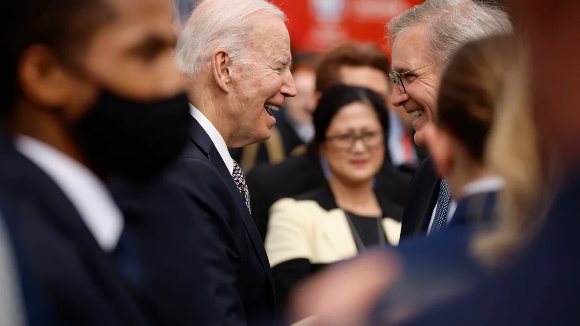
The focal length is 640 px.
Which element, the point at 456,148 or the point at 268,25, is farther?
the point at 268,25

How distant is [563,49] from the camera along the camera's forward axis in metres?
1.06

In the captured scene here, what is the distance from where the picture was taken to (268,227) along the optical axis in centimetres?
385

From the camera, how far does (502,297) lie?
1061mm

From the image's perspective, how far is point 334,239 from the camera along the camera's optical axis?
3.77 metres

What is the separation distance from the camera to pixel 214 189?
2.30m

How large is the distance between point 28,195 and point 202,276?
42cm

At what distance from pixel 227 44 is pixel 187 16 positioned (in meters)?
0.73

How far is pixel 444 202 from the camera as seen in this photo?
8.72 ft

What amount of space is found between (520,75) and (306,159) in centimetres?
331

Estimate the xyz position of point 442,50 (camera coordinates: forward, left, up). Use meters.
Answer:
(2.73, -0.66, 0.48)

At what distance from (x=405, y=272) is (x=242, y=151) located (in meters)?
4.97

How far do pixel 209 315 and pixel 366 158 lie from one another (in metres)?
3.00

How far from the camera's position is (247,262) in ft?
7.76

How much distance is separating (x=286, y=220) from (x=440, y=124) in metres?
2.38

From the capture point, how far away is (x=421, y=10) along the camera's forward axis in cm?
283

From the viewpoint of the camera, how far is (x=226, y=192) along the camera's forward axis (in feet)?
7.68

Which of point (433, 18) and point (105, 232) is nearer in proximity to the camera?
point (105, 232)

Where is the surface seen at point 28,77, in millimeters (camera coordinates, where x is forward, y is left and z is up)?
(1184, 486, 160)

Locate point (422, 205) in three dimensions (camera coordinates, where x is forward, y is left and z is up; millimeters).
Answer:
(2895, -601, -193)

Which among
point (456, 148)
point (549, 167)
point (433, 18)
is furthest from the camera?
point (433, 18)

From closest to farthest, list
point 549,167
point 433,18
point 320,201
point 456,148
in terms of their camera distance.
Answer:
1. point 549,167
2. point 456,148
3. point 433,18
4. point 320,201

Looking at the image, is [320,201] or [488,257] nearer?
[488,257]
